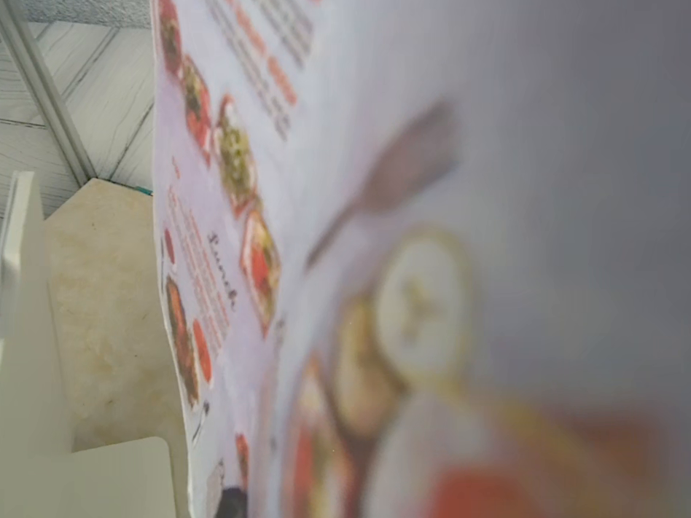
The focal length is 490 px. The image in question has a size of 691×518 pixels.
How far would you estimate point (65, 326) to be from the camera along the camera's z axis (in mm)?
544

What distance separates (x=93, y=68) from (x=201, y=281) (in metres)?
0.644

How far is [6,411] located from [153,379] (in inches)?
12.54

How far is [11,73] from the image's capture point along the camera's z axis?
2.054 feet

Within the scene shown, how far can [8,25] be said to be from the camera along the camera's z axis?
0.586m

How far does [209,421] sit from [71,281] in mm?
566

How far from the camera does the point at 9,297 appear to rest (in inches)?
8.40

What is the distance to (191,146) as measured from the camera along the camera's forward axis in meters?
0.111

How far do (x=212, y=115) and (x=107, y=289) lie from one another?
0.556 meters

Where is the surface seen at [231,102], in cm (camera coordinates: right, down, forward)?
(-2.2, -2.8, 9.0)

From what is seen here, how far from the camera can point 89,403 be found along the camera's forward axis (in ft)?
1.578

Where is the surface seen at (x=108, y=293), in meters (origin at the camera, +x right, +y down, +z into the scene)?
(-0.299, 0.042, 0.576)

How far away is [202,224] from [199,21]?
0.043 meters

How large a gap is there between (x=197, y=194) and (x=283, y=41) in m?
0.054

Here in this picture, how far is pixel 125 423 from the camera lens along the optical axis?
46.9 centimetres

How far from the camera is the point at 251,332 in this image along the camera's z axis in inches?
3.84

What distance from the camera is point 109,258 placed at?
0.613 metres

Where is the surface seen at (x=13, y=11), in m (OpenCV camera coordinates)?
(-0.460, -0.321, 0.584)
